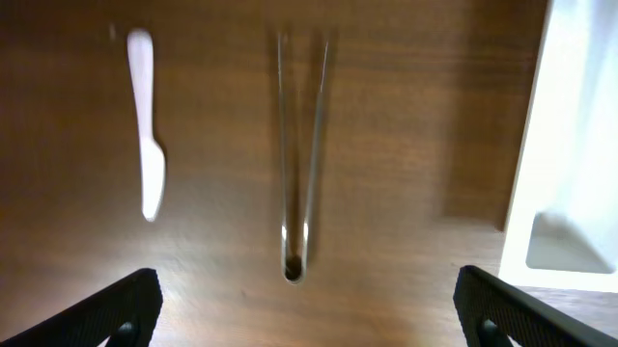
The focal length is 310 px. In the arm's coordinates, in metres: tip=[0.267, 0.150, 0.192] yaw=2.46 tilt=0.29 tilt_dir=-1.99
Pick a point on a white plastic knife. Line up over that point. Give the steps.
White plastic knife: pixel (138, 40)
Going straight down, the gripper lands at: (325, 172)
Offset right in the picture: about -0.171 m
Offset up in the picture: about 0.119 m
Picture right, in the arm's axes = (cos(yaw), sin(yaw)) = (cos(2.46), sin(2.46)) = (-0.777, 0.630)
Picture up, in the arm's axes = (-sin(yaw), cos(yaw)) = (-0.630, -0.777)
Move = offset right * picture right + offset up * picture up = -0.171 * (-0.777, 0.630) + 0.119 * (-0.630, -0.777) = (0.058, -0.200) m
Goal = tip + move = (0.267, 0.150) + (0.058, -0.200) = (0.325, -0.050) m
Length of the move = sqrt(0.058^2 + (-0.200)^2) = 0.208 m
Lined up before the move (within 0.02 m)? 0.208 >= 0.02, so no
